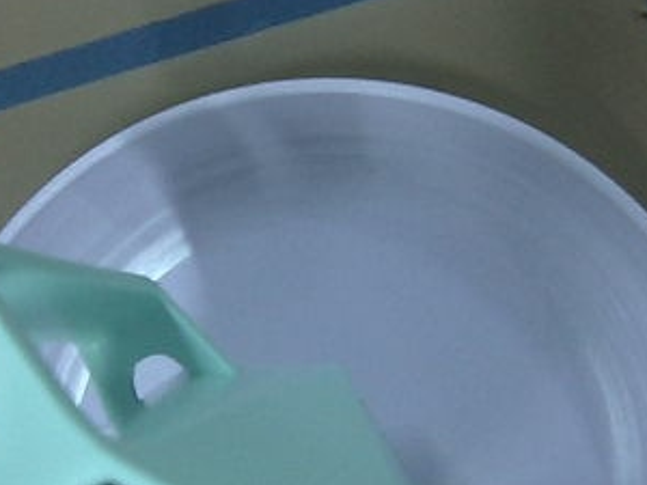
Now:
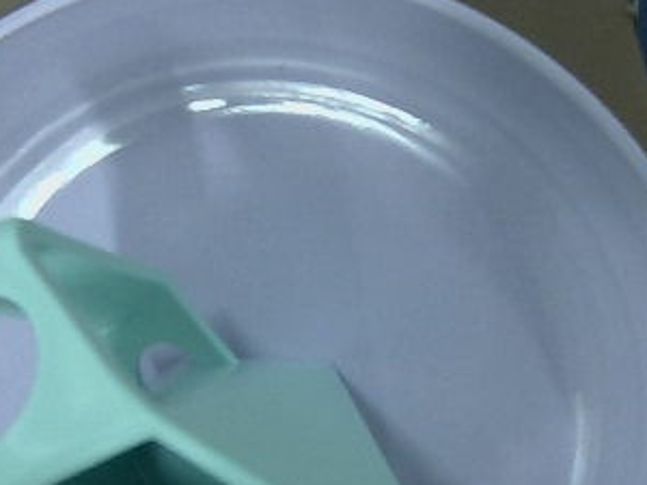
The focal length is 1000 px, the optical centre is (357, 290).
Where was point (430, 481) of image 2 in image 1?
out of view
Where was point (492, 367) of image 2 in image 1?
[543, 444]
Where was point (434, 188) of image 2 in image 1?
[499, 282]
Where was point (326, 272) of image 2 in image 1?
[399, 351]
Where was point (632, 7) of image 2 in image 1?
out of view
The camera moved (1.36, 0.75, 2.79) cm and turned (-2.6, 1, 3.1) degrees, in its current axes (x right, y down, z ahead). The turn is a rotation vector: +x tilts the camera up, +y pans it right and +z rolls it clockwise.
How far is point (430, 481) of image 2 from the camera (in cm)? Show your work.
Match in image 1: out of view, so can't triangulate
Estimated depth: about 22.8 cm
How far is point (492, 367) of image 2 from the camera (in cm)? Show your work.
Match in image 1: (543, 444)
Lens distortion: small
Without the rotation = (543, 444) rotated by (2.6, -1, -3.1) degrees = (531, 388)
Shift in x = 531 - 492 = 39 px
Pixels from centre = 531 - 357 = 174 px
Depth = (focal length * move right - pixels from centre * move ahead) / shift = (1000 * 1.36 - 174 * 2.79) / 39 = (1360 - 485.46) / 39 = 874.54 / 39 = 22.4 cm
